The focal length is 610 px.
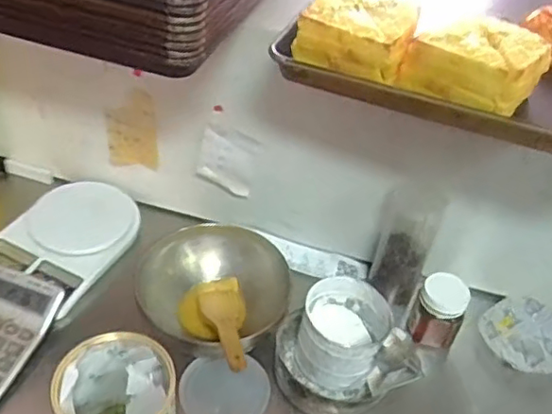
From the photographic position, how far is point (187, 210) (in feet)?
3.188

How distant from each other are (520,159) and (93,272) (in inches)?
23.54

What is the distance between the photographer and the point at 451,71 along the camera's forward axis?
595 millimetres

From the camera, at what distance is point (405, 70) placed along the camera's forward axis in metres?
0.626

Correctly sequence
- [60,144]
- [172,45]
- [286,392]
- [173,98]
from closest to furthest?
[172,45] < [286,392] < [173,98] < [60,144]

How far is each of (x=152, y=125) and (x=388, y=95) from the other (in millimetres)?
406

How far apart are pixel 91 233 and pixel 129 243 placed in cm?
5.8

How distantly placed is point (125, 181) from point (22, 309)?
26.2cm

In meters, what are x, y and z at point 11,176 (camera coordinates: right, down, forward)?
(-0.434, -0.051, 0.999)

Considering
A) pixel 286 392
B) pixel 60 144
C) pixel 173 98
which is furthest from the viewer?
pixel 60 144

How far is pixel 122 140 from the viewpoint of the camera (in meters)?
0.924

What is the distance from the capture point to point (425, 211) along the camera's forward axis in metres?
0.787

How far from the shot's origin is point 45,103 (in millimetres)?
908

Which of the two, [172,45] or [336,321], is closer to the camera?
[172,45]

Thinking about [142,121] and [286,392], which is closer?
[286,392]

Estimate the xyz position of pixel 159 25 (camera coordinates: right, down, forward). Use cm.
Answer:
(-10.9, -17.1, 56.8)

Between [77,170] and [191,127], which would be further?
[77,170]

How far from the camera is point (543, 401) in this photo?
798mm

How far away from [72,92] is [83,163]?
0.445 feet

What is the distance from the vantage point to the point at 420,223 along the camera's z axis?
79.6 centimetres

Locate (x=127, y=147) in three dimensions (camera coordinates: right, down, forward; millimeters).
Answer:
(-228, -90, 929)

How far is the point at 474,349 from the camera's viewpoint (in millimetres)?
849

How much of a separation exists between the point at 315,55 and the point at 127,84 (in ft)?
1.121
